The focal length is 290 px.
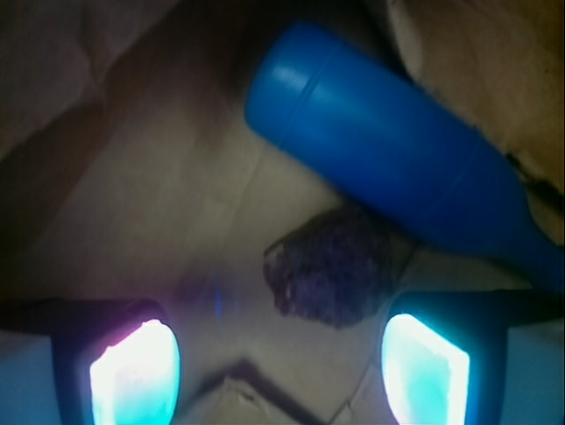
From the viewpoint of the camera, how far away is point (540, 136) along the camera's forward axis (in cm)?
9.3

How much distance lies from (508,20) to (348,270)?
0.356 ft

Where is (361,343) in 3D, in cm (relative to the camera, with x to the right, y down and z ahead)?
(3.2, 4.3, 9.8)

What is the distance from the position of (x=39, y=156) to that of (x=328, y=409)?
14.1 cm

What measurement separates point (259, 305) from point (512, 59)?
0.125m

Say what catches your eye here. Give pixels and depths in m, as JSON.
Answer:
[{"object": "blue bottle", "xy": [398, 150], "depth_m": 0.075}, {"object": "rock", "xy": [332, 265], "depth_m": 0.082}]

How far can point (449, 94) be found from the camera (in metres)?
0.094

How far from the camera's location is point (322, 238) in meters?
0.083

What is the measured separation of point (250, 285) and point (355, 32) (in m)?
0.095

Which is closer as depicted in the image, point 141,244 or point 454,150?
point 454,150

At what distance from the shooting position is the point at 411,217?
8.3cm

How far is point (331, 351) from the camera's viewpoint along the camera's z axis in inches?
3.88

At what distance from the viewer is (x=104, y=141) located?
103 millimetres

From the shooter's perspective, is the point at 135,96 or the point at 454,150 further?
the point at 135,96

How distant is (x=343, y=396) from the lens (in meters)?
0.098

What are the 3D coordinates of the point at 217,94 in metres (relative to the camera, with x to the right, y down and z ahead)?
(-0.018, -0.043, 0.102)

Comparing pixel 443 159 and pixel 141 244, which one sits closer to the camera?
pixel 443 159

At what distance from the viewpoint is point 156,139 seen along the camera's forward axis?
10.3cm
